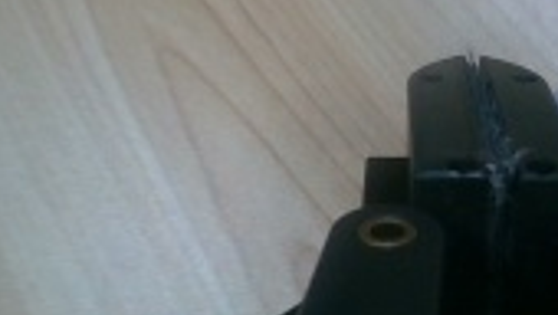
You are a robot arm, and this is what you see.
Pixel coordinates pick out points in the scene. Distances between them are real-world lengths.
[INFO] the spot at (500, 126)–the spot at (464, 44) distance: 2.0 in
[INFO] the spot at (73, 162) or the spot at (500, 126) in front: the spot at (500, 126)
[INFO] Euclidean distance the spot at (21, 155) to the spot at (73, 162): 0.4 in
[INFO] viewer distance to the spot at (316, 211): 5.2 in
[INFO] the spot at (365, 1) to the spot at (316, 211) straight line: 1.7 in
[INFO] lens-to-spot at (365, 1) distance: 5.6 in
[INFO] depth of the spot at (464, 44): 5.3 in
